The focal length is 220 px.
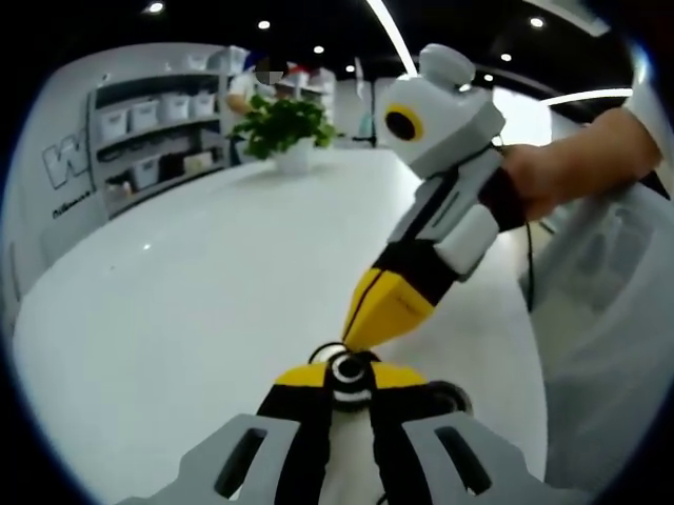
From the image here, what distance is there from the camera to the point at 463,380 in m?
0.123

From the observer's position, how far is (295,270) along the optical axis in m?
0.237

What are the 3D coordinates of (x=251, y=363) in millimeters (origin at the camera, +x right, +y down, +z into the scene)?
(-66, 75, 139)

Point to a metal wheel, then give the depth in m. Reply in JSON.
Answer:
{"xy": [348, 370], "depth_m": 0.120}

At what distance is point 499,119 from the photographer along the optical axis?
0.091 m

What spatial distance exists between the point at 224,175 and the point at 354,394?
1047 millimetres

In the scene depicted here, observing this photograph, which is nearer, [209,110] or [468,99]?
[468,99]

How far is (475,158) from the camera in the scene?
105 mm

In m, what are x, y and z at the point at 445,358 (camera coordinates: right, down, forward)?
(0.075, 0.073, 0.141)

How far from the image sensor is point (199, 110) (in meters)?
1.459

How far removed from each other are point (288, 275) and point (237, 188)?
507mm

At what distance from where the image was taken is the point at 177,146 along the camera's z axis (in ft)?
5.881

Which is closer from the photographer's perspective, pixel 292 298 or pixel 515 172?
pixel 515 172

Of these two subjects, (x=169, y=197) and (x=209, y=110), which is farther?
(x=209, y=110)

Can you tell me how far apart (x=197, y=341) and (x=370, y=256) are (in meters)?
0.203

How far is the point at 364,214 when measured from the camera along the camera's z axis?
377 millimetres

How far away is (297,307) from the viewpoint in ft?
0.624

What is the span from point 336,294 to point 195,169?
7.844 ft
